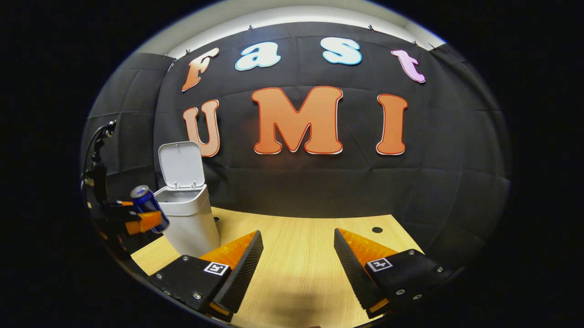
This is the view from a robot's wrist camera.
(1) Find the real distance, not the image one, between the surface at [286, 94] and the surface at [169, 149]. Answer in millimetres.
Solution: 533
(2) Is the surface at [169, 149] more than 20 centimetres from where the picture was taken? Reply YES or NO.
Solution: YES
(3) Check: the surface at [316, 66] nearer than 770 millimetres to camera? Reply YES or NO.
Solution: YES
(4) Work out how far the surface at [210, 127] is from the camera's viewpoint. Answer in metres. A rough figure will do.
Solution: 0.60
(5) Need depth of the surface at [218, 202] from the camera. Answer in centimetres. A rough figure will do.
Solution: 76
